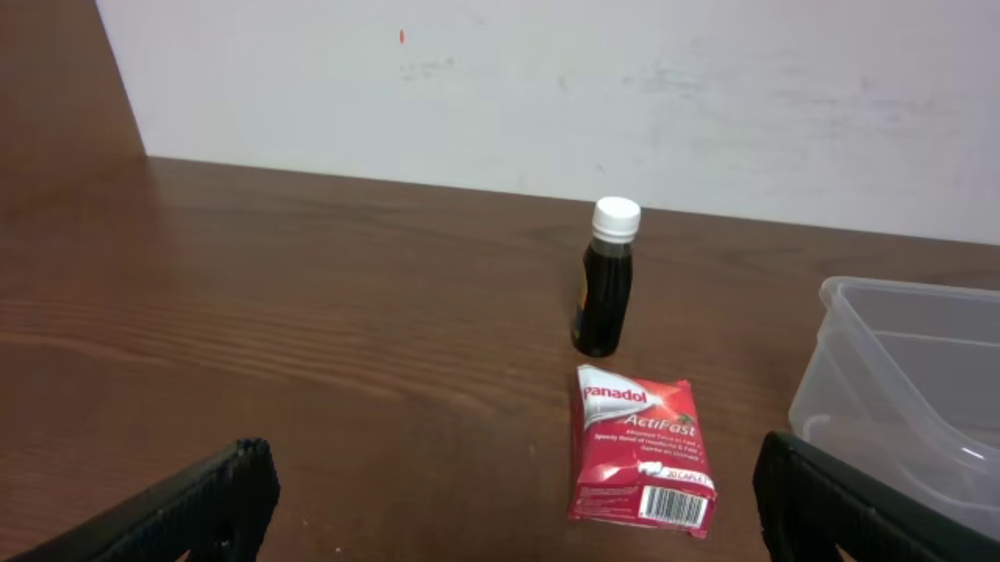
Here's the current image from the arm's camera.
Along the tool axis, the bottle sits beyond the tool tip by 23cm.
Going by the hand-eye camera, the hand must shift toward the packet down.
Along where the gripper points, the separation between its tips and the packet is 11cm.
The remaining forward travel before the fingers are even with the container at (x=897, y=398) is 11cm.
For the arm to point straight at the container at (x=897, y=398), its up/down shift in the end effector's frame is 7cm down.
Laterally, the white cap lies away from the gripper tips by 7cm to the right.
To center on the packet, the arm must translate right.
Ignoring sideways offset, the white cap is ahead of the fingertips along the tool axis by 24cm.
